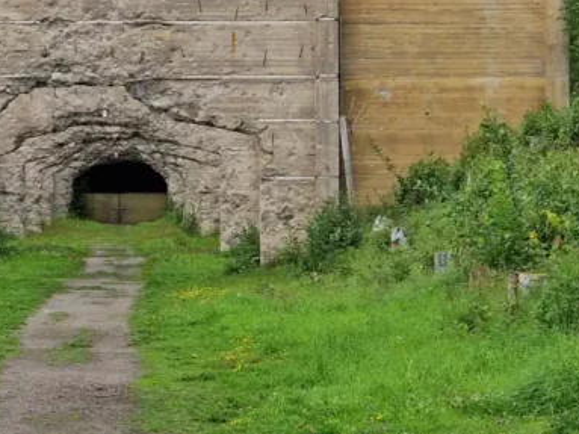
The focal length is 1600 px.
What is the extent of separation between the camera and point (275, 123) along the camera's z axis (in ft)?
78.1

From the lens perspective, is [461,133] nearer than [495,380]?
No

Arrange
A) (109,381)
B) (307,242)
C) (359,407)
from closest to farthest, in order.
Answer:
(359,407), (109,381), (307,242)

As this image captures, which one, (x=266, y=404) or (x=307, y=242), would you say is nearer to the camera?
(x=266, y=404)

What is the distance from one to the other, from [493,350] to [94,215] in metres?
23.3

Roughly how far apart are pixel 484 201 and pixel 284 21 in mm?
6647

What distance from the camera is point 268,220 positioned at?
23605 mm

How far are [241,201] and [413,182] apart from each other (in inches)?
101

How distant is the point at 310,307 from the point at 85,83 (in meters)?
8.11

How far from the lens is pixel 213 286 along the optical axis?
21.2 metres

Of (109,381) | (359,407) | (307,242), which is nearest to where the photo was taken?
(359,407)

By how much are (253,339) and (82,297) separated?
231 inches

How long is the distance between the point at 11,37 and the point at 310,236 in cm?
534

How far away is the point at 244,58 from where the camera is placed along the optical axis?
77.7ft

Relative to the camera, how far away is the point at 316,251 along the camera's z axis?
22.1 metres

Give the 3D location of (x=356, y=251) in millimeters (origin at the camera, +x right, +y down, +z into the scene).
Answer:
(875, 457, 21395)

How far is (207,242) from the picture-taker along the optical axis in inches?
1015

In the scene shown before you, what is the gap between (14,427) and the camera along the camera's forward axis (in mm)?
10692

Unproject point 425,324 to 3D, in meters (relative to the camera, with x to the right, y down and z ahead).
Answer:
(1.17, 0.92, 14.00)

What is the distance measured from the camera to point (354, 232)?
22390 mm

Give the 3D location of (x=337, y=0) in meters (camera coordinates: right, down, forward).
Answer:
(0.72, -3.20, 23.69)

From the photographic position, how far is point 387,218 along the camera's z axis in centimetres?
2264
